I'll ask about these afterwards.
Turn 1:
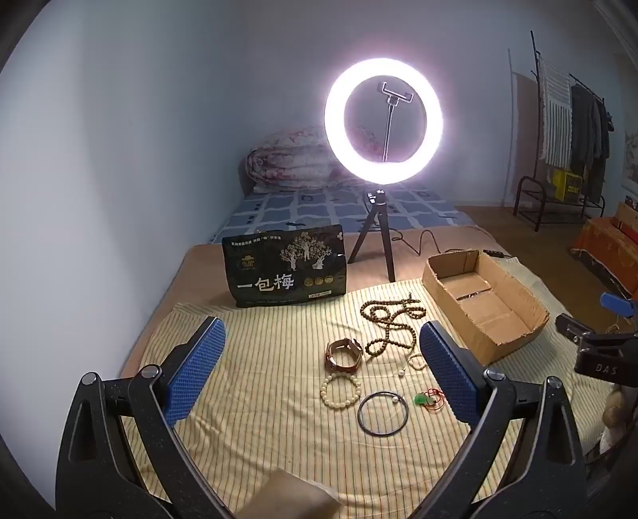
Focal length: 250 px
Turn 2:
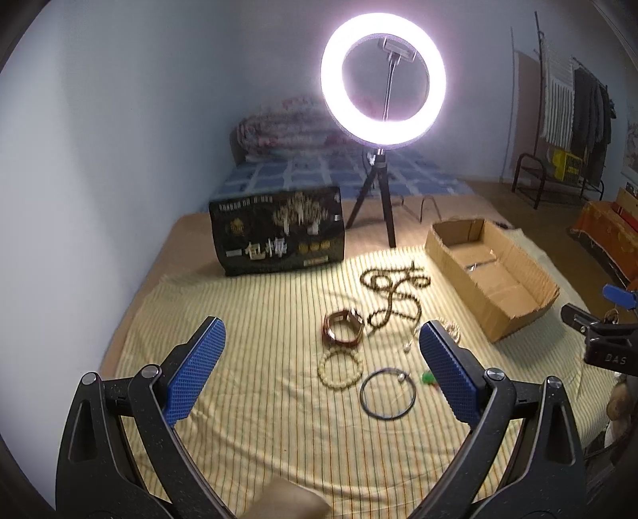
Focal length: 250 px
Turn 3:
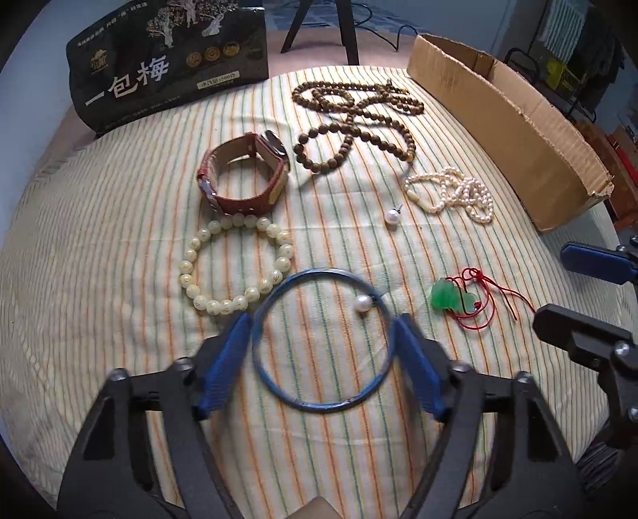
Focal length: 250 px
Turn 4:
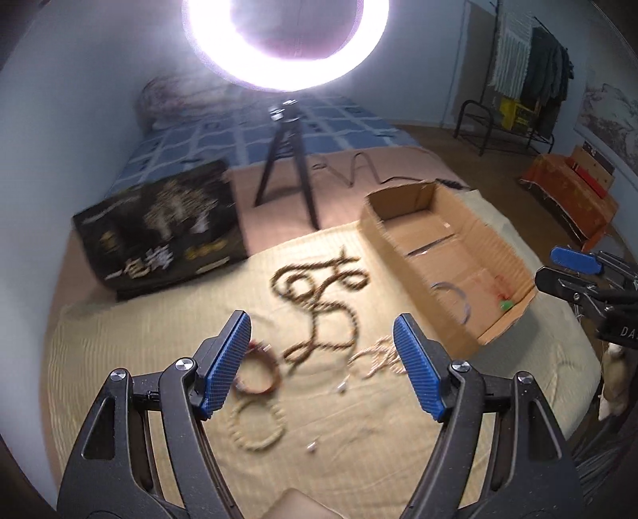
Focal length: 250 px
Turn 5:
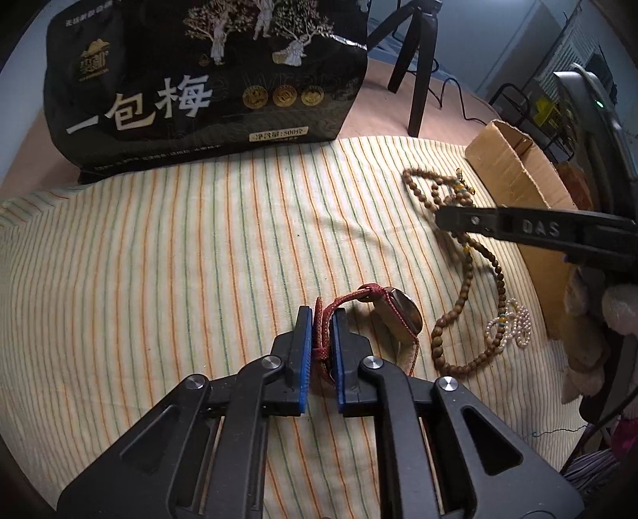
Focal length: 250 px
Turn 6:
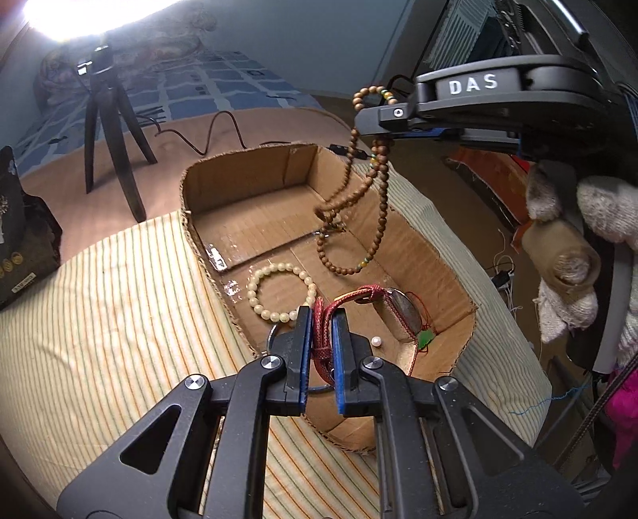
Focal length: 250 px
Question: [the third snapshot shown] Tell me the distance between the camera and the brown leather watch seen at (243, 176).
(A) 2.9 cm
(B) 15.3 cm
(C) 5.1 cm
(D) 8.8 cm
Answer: (B)

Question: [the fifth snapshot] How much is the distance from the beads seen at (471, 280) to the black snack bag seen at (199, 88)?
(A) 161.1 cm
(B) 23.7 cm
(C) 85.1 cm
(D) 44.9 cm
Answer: (B)

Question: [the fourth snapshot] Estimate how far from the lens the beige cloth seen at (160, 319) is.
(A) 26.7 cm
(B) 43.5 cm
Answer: (A)

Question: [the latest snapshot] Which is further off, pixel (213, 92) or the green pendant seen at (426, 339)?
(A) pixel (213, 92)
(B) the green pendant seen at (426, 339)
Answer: (A)

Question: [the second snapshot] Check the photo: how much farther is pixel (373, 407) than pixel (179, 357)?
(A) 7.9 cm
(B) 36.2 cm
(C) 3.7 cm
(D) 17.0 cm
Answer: (D)

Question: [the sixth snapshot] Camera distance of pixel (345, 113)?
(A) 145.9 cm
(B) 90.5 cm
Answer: (A)

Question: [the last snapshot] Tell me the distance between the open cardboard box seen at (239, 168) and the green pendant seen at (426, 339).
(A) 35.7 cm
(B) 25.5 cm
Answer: (B)

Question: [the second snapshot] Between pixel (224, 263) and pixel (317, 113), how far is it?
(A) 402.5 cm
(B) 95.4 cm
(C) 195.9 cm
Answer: (B)

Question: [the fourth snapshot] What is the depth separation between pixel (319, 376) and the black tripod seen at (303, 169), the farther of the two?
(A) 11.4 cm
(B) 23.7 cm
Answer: (A)

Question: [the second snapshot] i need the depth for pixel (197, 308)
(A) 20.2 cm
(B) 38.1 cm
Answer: (B)

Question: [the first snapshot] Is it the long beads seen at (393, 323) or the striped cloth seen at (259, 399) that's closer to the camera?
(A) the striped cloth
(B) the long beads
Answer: (A)

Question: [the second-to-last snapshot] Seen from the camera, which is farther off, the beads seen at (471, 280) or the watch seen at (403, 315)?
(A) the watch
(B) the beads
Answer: (B)

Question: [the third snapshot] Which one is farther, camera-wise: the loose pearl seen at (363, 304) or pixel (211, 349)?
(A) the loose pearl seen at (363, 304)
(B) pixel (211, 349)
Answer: (A)

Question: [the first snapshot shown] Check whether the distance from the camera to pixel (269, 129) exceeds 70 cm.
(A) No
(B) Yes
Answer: (B)

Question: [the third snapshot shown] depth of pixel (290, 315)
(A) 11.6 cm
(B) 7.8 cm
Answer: (A)

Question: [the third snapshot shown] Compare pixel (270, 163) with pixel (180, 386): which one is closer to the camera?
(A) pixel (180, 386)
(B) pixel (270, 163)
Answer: (A)

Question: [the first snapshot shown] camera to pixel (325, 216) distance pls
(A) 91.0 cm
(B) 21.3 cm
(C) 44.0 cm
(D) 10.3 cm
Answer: (A)

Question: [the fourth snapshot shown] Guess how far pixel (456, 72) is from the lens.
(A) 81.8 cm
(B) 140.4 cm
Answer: (B)

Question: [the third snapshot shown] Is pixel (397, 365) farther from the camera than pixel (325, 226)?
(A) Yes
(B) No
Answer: (B)

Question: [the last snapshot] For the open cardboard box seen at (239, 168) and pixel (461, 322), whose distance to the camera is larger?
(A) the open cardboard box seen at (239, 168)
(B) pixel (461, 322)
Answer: (A)

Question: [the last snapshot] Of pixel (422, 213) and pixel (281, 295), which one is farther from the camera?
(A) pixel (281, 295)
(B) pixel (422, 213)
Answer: (B)

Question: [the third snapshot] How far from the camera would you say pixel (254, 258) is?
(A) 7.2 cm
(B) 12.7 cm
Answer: (B)

